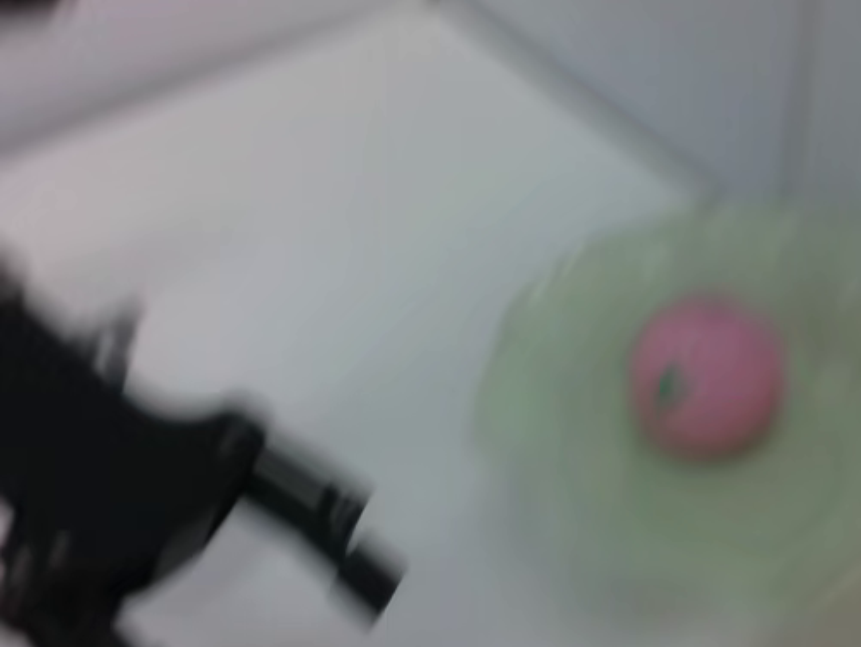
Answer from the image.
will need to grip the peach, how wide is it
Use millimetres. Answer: 70 mm.
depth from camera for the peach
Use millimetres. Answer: 427 mm.
